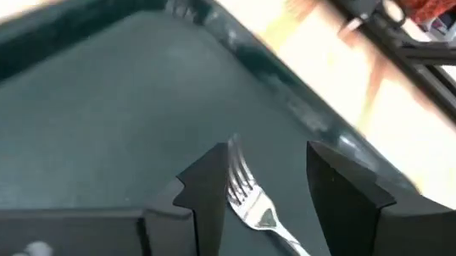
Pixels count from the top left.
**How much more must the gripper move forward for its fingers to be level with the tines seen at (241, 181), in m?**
0.07 m

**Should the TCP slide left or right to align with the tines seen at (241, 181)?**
left

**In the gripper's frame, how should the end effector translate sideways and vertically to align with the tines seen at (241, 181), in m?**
0.01 m to the left and 0.06 m down

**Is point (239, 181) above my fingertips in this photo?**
no

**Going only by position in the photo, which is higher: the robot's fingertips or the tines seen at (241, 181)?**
the robot's fingertips

